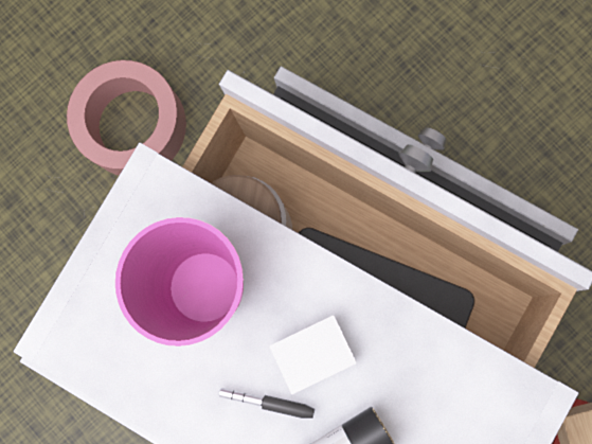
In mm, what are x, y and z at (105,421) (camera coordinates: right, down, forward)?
(-194, 203, 814)

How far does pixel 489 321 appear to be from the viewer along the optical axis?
65.2 centimetres

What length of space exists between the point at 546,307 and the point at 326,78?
371mm

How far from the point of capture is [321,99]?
706mm

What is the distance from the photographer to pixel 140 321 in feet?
1.515

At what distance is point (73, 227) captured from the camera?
0.842 metres

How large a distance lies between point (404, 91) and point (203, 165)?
0.998ft

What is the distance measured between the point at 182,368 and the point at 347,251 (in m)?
0.187

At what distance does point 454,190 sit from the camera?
27.93 inches

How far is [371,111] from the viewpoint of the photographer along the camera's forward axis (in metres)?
0.835

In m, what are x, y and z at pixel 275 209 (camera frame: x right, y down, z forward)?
(-0.015, -0.009, 0.580)

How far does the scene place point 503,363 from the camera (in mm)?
521

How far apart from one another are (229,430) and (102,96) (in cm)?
43.6

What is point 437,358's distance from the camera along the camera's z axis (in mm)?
524

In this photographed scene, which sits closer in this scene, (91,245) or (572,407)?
(91,245)
